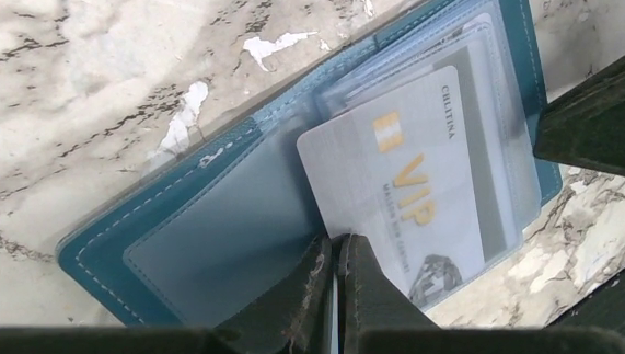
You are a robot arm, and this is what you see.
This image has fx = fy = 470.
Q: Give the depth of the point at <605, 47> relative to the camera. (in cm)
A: around 19 centimeters
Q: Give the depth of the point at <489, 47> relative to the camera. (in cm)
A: around 15 centimeters
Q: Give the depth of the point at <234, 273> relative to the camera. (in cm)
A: around 14 centimeters
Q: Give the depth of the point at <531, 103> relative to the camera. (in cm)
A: around 17 centimeters
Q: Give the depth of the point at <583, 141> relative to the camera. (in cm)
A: around 14 centimeters
